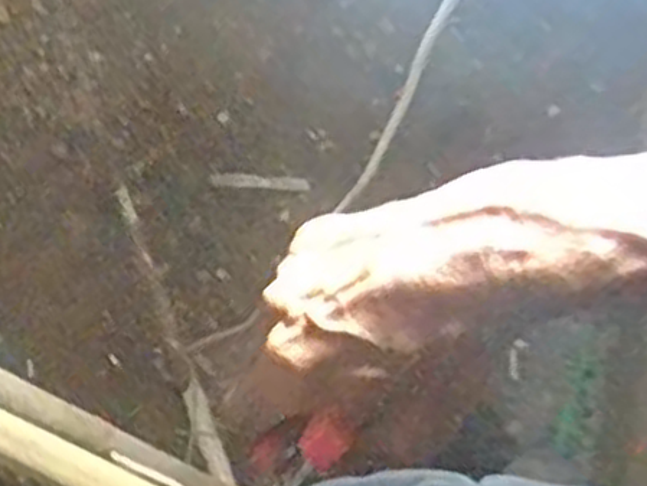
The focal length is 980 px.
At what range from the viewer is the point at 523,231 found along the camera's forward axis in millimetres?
359

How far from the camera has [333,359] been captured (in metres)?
0.371

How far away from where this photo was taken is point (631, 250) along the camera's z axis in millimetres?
355

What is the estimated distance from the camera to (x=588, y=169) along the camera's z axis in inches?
15.34

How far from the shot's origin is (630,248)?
1.166 ft

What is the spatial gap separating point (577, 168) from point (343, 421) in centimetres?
12.7

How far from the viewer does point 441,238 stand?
369mm

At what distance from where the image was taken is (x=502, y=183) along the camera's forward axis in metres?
0.390

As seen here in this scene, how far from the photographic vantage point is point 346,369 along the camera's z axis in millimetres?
370

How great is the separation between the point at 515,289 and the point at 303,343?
0.076m

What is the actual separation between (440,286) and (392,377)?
0.037m

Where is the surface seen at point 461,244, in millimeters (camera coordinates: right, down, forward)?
(47, 0, 366)

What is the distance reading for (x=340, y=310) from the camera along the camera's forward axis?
0.373 metres

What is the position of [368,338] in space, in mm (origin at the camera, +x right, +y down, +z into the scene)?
(15, 34, 368)

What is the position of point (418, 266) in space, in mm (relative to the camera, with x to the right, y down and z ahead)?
(32, 8, 370)
